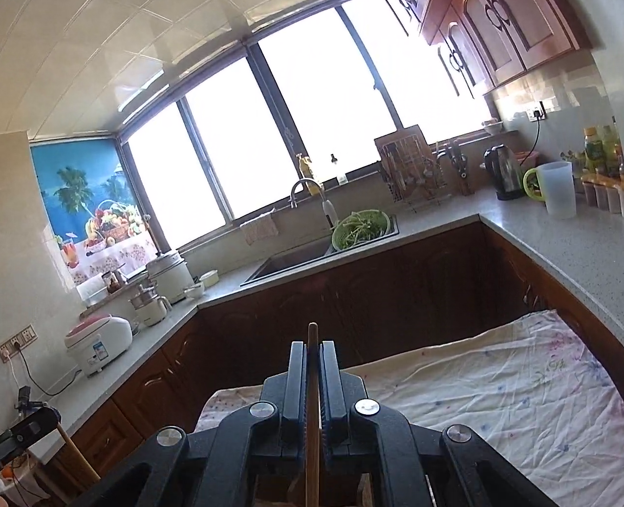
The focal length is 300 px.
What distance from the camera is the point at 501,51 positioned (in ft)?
2.362

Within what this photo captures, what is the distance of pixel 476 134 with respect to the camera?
5.062 feet

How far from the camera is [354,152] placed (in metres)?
1.787

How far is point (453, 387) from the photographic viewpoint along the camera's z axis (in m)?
0.421

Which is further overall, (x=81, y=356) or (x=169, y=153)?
(x=169, y=153)

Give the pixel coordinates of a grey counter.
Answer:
(596,260)

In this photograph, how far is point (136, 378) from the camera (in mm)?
988

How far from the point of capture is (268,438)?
2.82 inches

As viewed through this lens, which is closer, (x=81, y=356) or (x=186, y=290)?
(x=81, y=356)

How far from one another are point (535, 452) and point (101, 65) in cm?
214.3

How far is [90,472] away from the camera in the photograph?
60.3 centimetres

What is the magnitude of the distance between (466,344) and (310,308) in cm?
92.0

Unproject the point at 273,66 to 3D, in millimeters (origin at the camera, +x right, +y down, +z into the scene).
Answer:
(-254, -1271, 1740)

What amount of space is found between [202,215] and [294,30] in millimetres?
1520

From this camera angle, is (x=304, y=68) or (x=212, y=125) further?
(x=212, y=125)

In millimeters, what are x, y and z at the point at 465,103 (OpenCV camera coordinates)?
(873, -872, 1406)

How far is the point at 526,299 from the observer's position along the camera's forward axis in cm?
71.4

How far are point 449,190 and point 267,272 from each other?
1.083 meters
